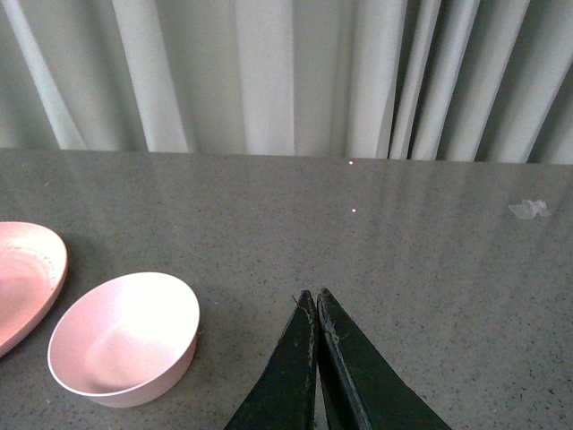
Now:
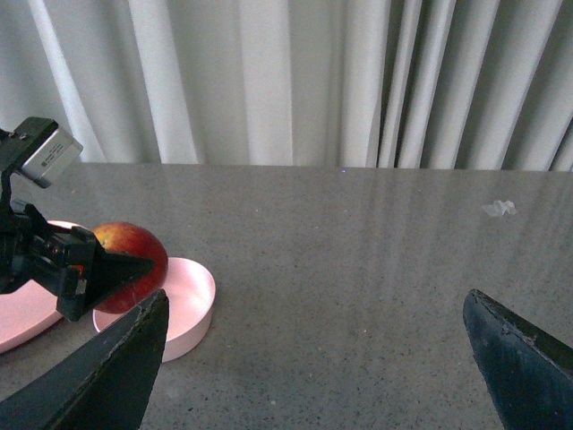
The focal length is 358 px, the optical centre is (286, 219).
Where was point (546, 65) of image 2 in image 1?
out of view
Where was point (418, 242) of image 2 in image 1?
[438, 249]
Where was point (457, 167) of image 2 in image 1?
[478, 160]
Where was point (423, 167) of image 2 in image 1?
[440, 158]
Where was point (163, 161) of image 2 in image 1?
[150, 149]
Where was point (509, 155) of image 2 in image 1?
[537, 146]
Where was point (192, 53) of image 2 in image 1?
[179, 25]
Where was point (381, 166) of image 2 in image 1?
[393, 157]
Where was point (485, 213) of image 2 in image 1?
[513, 215]
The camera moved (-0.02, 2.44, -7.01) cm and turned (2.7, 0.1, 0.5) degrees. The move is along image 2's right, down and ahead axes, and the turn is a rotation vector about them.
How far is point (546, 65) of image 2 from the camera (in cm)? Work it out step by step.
In image 1: out of view, so can't triangulate
Depth ≈ 60.3 cm
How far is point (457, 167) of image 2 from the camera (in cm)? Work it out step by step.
In image 1: (478, 160)
Lens distortion: small
With the camera's turn undone = (478, 160) rotated by (-2.7, -0.1, -0.5) degrees = (475, 176)
Disparity in x = 475 - 457 = 18 px
Pixels from centre = 475 - 286 = 189 px
Depth = (focal length · move right - pixels from centre · move ahead) / disparity = (358 · (-0.02) - 189 · (-7.01)) / 18 = (-7.16 - (-1324.89)) / 18 = 1317.73 / 18 = 73.2 cm
